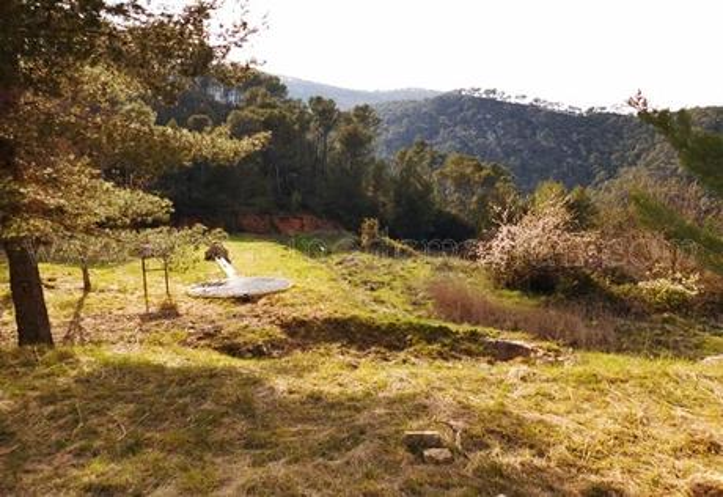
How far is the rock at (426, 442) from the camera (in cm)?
371.5
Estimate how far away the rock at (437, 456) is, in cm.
354.5
